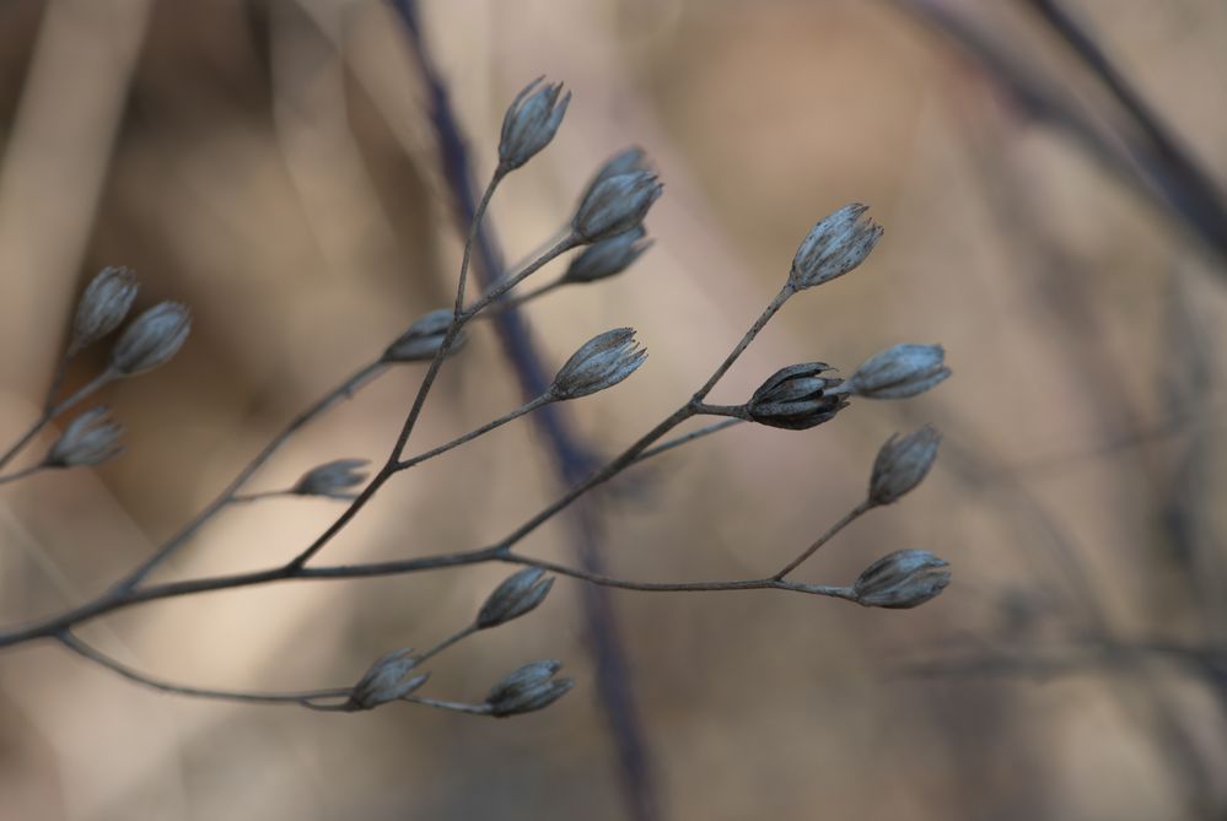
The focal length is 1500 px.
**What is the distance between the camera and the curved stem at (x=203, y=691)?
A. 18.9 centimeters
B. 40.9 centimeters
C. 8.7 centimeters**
C.

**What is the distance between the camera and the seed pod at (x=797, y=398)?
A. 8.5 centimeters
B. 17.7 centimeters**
A.

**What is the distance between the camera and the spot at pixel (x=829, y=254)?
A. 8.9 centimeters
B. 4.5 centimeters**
A.

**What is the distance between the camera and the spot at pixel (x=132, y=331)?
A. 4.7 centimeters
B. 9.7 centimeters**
B.

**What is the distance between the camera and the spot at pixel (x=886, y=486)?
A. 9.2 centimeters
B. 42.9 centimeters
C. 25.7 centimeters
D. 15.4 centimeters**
A.

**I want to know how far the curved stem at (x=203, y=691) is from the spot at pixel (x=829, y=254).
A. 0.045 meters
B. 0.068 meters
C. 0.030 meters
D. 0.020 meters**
A.

